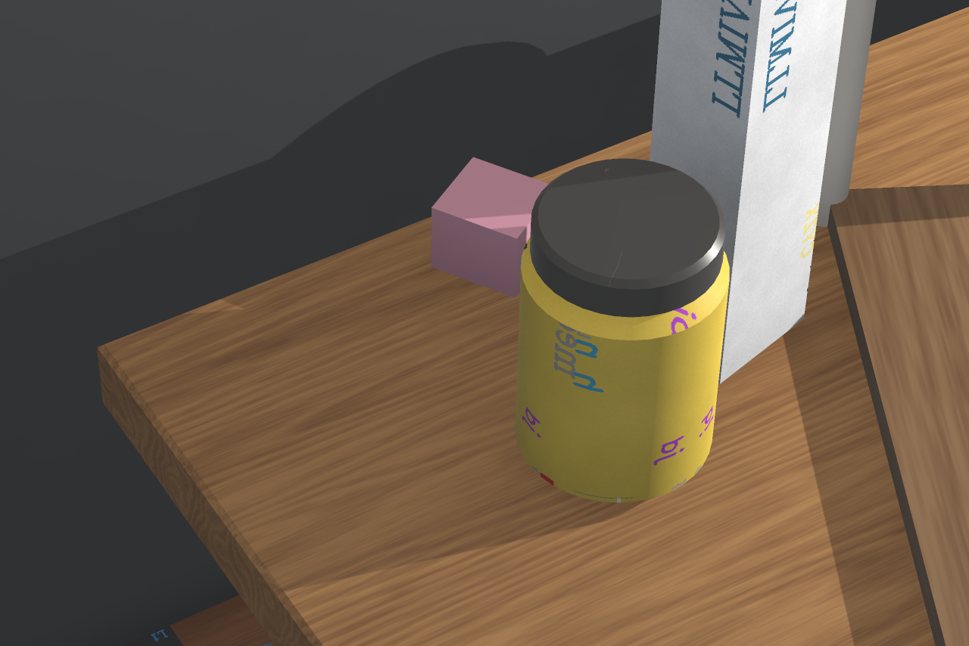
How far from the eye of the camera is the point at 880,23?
5.295ft

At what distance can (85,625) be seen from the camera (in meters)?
1.563

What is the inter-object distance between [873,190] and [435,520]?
20.8cm

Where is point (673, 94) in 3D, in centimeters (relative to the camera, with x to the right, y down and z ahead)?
(5.7, -6.9, 83.8)

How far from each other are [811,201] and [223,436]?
201mm

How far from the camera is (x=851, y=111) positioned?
3.013ft

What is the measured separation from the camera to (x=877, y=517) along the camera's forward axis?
0.856m

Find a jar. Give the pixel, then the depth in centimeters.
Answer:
(621, 330), 80.2 centimeters

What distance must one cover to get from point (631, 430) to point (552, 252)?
65 millimetres

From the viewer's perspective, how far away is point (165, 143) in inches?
53.78

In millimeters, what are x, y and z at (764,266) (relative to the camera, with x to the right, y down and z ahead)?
(89, -18, 877)

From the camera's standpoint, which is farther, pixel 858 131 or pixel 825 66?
pixel 858 131

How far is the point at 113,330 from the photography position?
1.428 m

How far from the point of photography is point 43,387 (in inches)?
56.15

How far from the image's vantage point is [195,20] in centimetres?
132.7

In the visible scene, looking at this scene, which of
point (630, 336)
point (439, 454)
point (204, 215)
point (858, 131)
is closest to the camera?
point (630, 336)

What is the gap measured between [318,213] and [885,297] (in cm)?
58.8

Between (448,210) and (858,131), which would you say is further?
(858,131)
